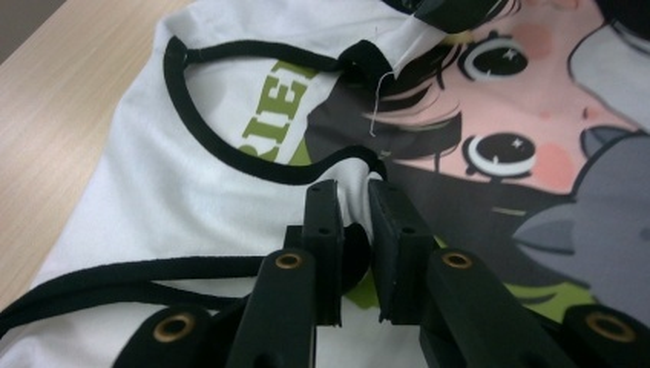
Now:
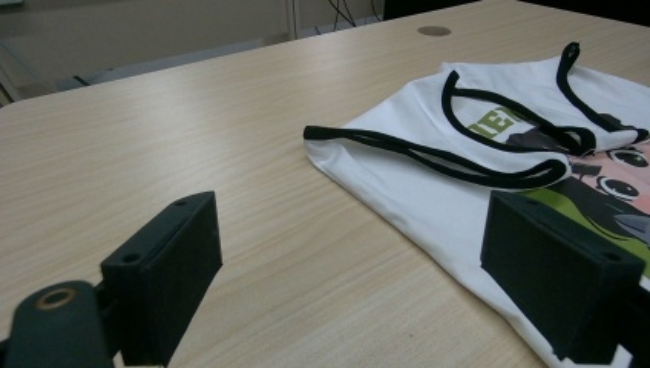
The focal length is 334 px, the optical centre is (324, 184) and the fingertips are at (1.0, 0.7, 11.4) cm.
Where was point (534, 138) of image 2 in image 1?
[345, 102]
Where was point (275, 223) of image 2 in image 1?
out of view
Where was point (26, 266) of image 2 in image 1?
out of view
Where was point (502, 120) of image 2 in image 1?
[288, 88]
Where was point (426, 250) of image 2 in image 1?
out of view
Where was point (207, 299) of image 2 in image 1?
out of view
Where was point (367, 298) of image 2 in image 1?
out of view
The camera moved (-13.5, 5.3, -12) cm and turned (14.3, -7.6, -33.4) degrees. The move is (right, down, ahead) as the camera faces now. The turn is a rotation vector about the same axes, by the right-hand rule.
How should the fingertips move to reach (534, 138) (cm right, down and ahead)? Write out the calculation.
Match in image 1: (345, 102)
Lens distortion: small
Without the rotation = (345, 102) rotated by (-14.3, 7.6, 33.4) degrees = (405, 219)
Shift in x = 405 - 534 = -129 px
Pixels from centre = 405 - 324 = 81 px
Depth = (focal length * move right - pixels from centre * move ahead) / shift = (334 * (-13.5) - 81 * (-12)) / (-129) = (-4509 - (-972)) / (-129) = -3537 / (-129) = 27.4 cm
Right of the camera = (x - centre x) * depth / focal length = (534 - 324) * 27.4 / 334 = 17.2 cm
Down from the camera = (y - centre y) * depth / focal length = (138 - 184) * 27.4 / 334 = -3.8 cm
Offset = (right, down, depth) - fingertips = (17.2, -3.8, 27.4) - (1.0, 0.7, 11.4) = (16.2, -4.5, 16.0) cm
Would closing now pinch that exact spot? no
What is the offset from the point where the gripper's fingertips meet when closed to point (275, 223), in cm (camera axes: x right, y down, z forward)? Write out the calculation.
Match in image 1: out of view, so can't triangulate
Depth by eye ~ 21.3 cm
Right of the camera = (x - centre x) * depth / focal length = (275 - 324) * 21.3 / 334 = -3.1 cm
Down from the camera = (y - centre y) * depth / focal length = (223 - 184) * 21.3 / 334 = 2.5 cm
Offset = (right, down, depth) - fingertips = (-3.1, 2.5, 21.3) - (1.0, 0.7, 11.4) = (-4.1, 1.8, 9.9) cm
Would closing now pinch that exact spot? no
